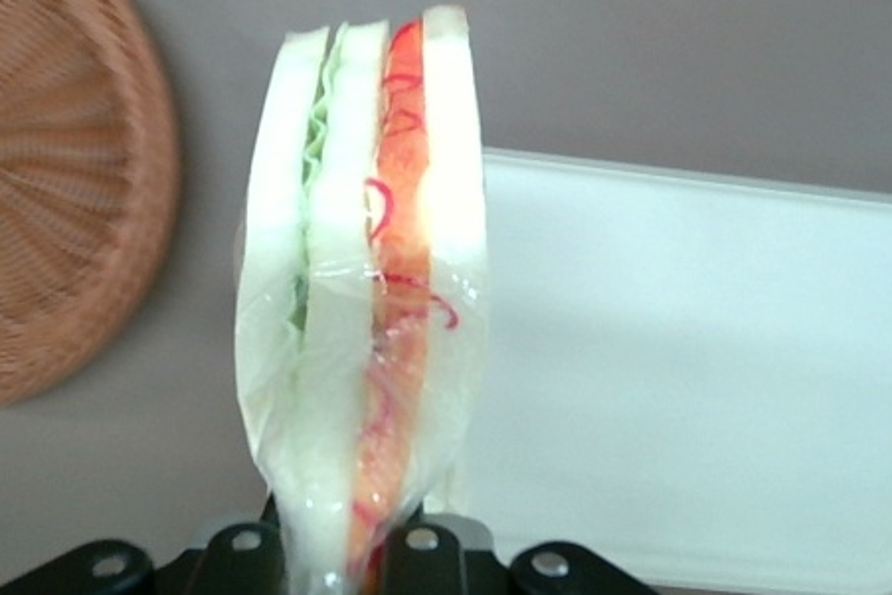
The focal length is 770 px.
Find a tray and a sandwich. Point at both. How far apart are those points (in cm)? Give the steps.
Tray: at (726, 364), depth ~ 49.1 cm
Sandwich: at (366, 293), depth ~ 14.6 cm
Gap across the image ~ 22.2 cm
Depth gap = 49.1 - 14.6 = 34.5 cm
Distance = sqrt(gap across the image**2 + depth gap**2) = sqrt(22.2**2 + 34.5**2) = 41.0 cm
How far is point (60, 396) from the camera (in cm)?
48.2
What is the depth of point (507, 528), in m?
0.501
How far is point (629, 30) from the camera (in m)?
0.466
